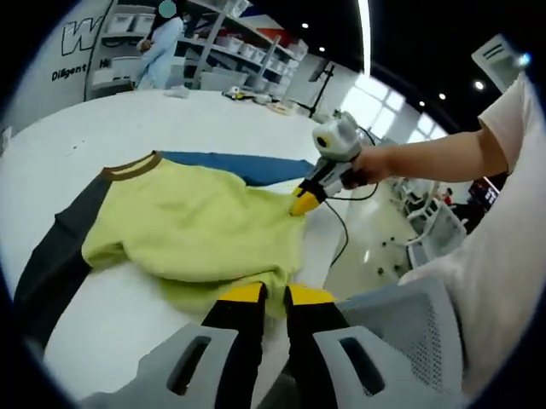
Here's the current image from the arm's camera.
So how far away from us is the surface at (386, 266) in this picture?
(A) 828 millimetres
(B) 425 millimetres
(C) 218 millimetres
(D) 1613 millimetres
D
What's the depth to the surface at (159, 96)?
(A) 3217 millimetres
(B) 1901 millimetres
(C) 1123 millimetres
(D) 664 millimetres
D
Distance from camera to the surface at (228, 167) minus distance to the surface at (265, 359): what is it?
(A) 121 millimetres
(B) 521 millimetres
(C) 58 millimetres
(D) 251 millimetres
D
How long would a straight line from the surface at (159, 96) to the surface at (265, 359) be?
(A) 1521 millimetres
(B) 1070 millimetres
B
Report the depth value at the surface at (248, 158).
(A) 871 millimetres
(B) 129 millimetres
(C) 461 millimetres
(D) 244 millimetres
C
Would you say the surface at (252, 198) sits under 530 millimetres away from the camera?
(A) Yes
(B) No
A
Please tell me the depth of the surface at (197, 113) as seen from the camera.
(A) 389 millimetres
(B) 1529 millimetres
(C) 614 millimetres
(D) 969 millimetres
C
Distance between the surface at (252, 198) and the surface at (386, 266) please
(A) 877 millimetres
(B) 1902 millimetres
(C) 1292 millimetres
B
